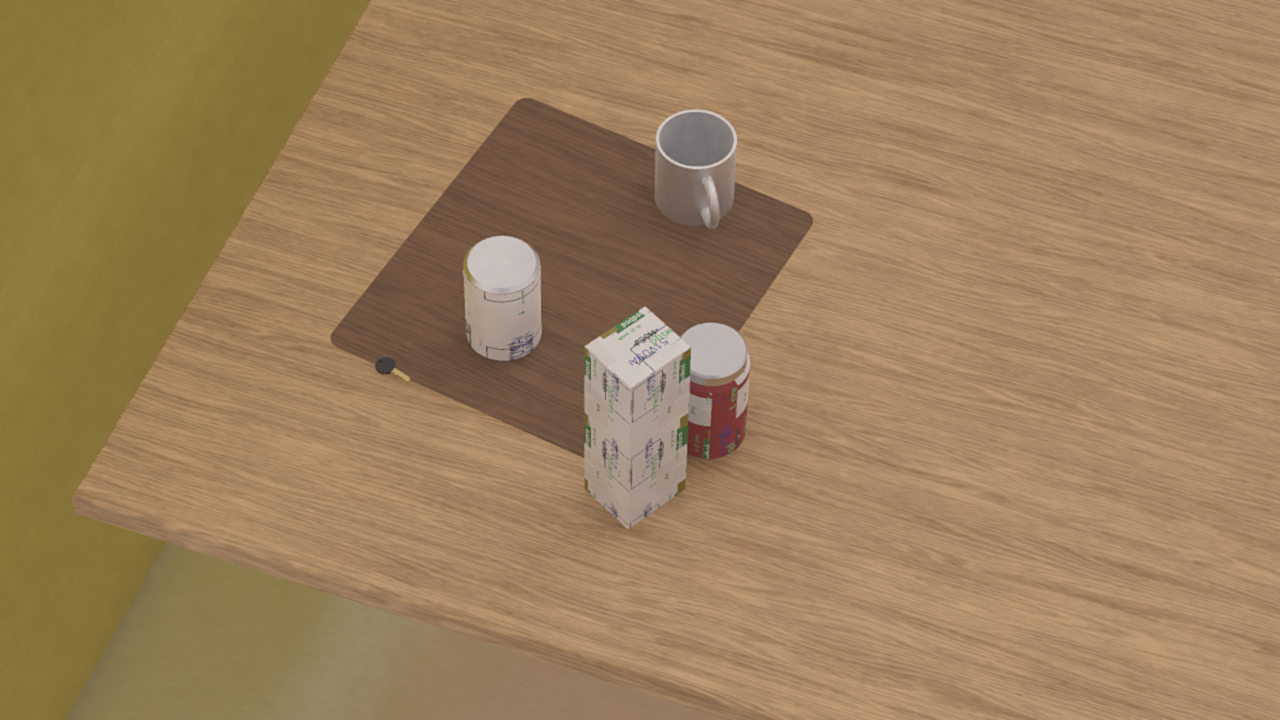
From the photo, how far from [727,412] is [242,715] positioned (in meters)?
0.925

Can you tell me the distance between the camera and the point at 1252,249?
313.4cm

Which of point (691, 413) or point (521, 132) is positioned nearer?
point (691, 413)

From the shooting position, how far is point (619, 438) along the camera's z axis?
2.808m

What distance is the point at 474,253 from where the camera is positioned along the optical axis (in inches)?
116.89

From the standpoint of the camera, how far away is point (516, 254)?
296.9 cm

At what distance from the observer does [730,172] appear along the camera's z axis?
3.109 m

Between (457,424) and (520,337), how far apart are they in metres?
0.106

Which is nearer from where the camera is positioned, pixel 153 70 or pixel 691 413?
pixel 691 413

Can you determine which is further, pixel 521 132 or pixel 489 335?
pixel 521 132

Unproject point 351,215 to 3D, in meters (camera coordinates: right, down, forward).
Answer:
(-0.294, -0.147, 3.146)

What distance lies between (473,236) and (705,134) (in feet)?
0.850

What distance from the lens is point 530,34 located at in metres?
3.312

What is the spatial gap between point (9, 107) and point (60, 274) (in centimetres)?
27.6

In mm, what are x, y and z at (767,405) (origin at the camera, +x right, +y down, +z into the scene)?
(124, 44, 2998)

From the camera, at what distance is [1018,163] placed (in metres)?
3.204

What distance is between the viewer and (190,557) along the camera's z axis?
3694 millimetres
